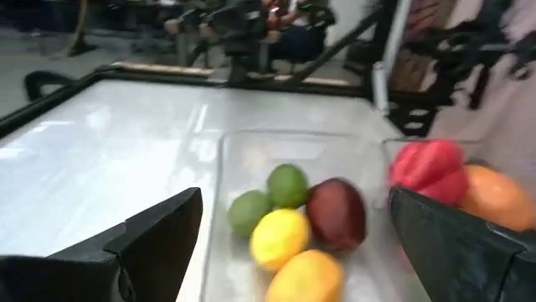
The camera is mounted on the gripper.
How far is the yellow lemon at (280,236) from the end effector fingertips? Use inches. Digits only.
5.5
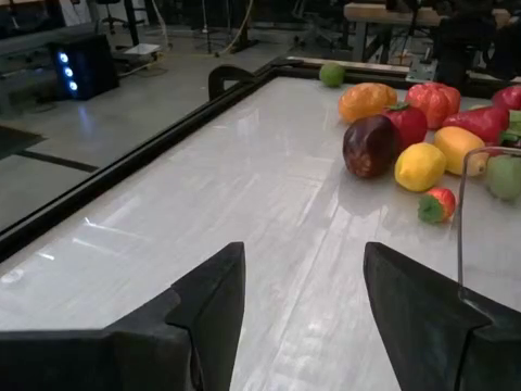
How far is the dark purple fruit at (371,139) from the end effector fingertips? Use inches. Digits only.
12.6
